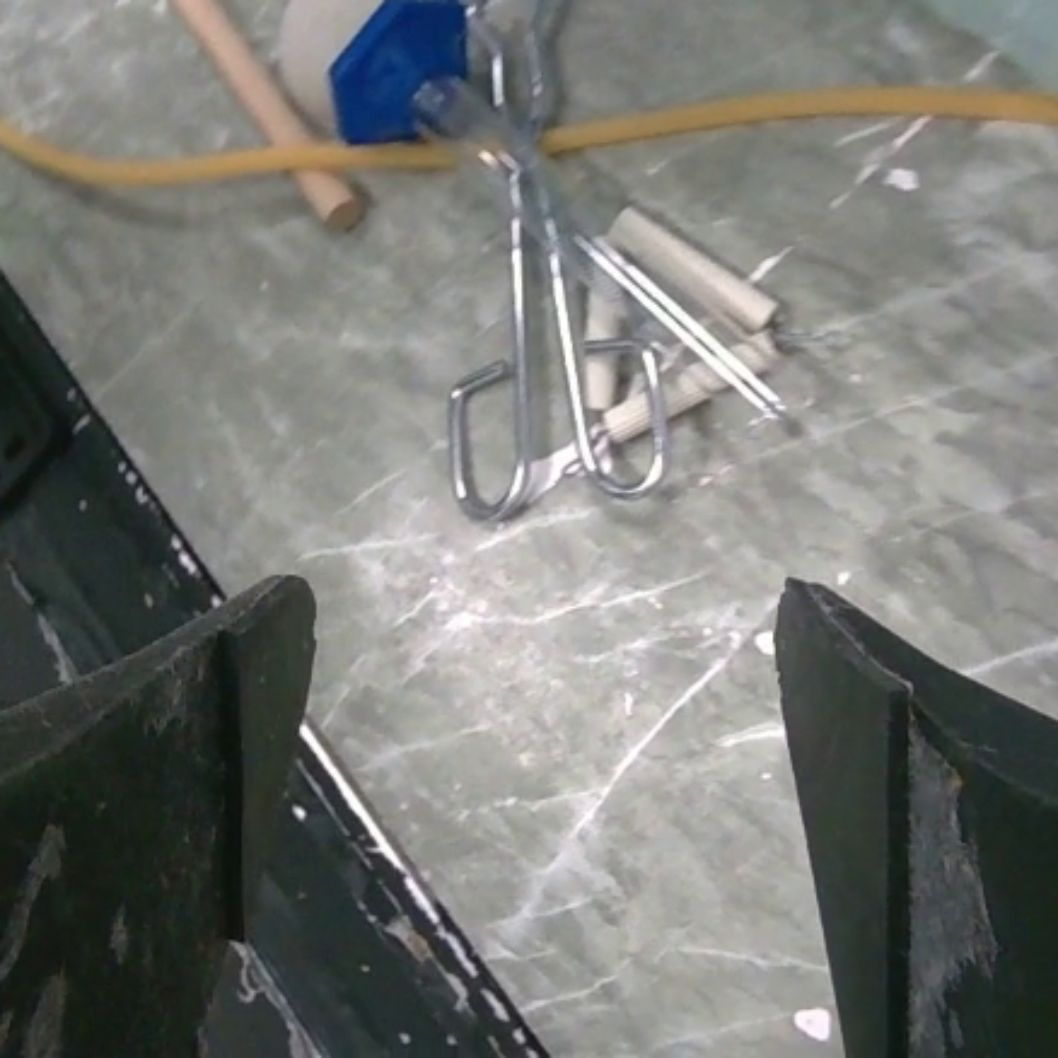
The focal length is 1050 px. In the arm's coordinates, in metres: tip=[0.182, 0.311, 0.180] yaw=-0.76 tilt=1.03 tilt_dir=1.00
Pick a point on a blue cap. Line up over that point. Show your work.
Blue cap: pixel (404, 54)
Going straight down, the gripper lands at: (741, 606)
Error right in the picture ≈ -0.091 m
Error up in the picture ≈ 0.166 m
Picture right, in the arm's axes = (cos(yaw), sin(yaw)) = (cos(-0.76), sin(-0.76)) = (0.725, -0.689)
Picture up, in the arm's axes = (-sin(yaw), cos(yaw)) = (0.689, 0.725)
Move = error right × picture right + error up × picture up = -0.091 × (0.725, -0.689) + 0.166 × (0.689, 0.725) = (0.048, 0.183) m
Target = tip + move = (0.182, 0.311) + (0.048, 0.183) = (0.230, 0.494) m
Distance to move = √(0.048² + 0.183²) = 0.189 m
Lined up before the move (within 0.02 m)? 0.189 ≥ 0.02, so no
